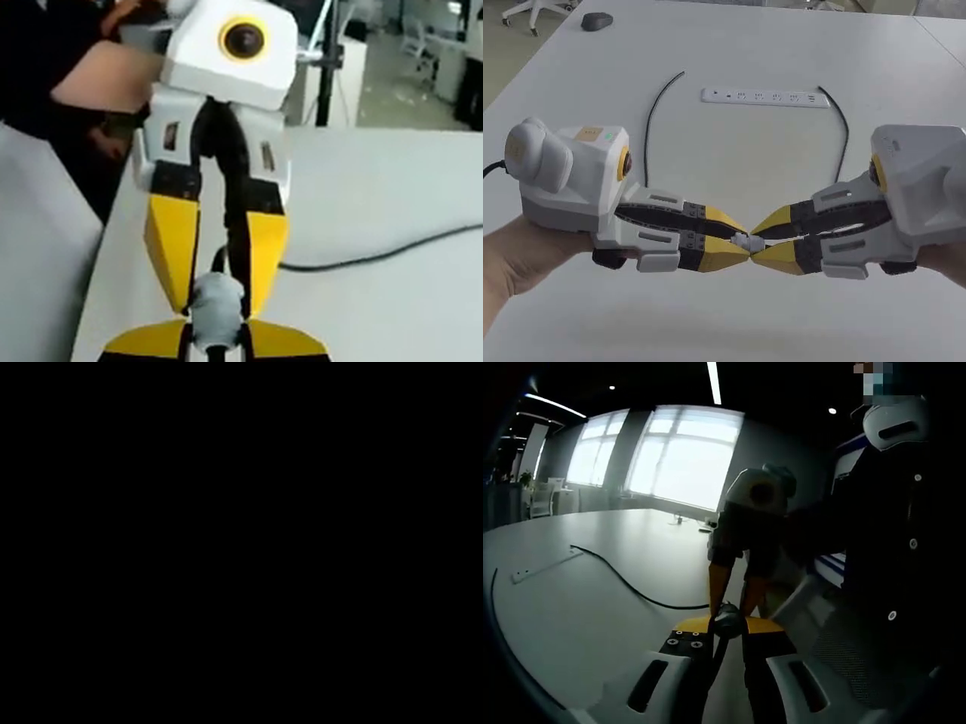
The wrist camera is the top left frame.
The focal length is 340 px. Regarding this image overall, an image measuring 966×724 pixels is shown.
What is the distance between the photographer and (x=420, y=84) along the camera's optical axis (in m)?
3.970

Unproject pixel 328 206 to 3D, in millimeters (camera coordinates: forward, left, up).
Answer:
(440, -117, -35)

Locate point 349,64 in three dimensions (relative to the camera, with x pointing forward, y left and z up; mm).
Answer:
(1836, -653, 680)

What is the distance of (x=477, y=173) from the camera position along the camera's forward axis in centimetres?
54.3

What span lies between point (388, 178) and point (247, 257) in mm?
435

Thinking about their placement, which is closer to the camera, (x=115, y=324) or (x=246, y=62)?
(x=246, y=62)

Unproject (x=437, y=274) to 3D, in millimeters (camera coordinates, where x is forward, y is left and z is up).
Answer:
(332, -230, -110)

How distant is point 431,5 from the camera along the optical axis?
3964 millimetres

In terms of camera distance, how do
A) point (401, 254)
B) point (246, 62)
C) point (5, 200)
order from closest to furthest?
point (246, 62) < point (5, 200) < point (401, 254)

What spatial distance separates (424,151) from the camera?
2.001 feet

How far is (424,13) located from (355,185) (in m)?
5.074

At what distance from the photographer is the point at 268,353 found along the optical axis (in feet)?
0.284

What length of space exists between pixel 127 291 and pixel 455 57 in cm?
409.5

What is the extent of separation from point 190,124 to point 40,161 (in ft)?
0.748

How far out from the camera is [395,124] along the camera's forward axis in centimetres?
271.8

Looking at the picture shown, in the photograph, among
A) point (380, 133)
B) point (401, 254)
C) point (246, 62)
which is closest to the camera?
point (246, 62)

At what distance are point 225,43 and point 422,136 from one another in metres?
0.638

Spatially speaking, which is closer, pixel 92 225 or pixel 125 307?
pixel 125 307

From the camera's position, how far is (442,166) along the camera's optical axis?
0.554 meters

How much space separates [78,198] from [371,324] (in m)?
0.343

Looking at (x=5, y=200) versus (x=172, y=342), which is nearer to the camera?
(x=172, y=342)

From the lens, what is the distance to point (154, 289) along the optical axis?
30.4 cm

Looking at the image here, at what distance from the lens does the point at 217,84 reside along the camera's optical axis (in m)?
0.192
